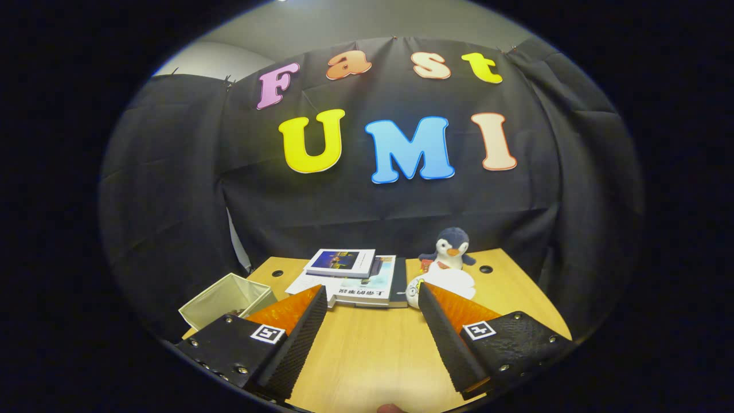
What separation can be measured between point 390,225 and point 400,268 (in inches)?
9.84

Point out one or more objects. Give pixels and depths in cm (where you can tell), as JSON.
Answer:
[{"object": "wooden table", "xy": [367, 355]}, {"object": "plush penguin", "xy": [450, 248], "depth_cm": 49.9}, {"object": "pale open-topped box", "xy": [226, 298], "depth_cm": 37.2}]

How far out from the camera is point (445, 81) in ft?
1.89

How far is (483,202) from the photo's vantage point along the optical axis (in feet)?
2.30

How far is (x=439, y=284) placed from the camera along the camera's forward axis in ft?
1.42

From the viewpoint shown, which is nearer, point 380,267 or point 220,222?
point 380,267

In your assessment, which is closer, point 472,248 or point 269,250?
point 472,248

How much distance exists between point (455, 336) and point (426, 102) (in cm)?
85.0

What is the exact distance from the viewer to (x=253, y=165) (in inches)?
33.08

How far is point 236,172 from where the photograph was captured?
866mm

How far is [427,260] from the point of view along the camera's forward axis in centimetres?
56.3

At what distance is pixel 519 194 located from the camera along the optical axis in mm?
655

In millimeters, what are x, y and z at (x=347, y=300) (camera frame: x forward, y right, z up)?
(490, -71, -290)

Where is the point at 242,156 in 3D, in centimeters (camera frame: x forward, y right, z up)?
(83.3, -72.6, 37.2)

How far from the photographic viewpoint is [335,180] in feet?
2.64

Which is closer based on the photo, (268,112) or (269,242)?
(268,112)

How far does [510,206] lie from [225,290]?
44.38 inches

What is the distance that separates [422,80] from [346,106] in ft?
1.22
